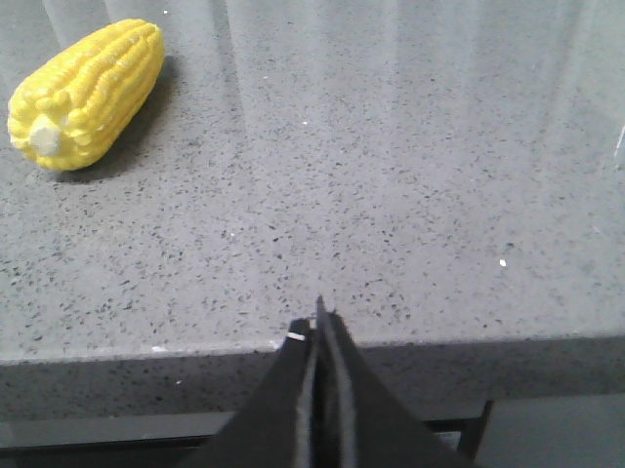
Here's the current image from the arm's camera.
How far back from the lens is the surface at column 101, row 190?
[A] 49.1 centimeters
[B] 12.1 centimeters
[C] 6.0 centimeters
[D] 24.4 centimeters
D
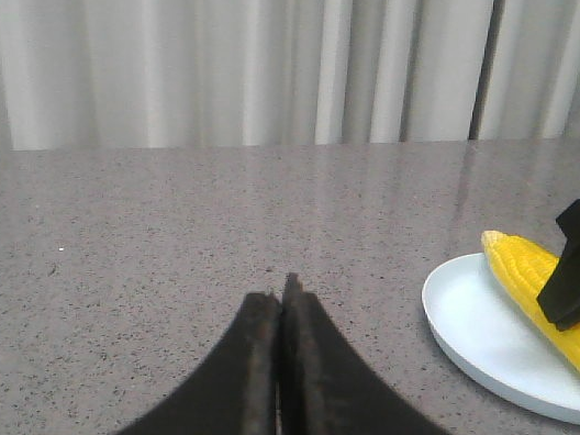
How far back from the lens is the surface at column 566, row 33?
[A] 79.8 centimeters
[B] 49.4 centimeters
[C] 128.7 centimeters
A
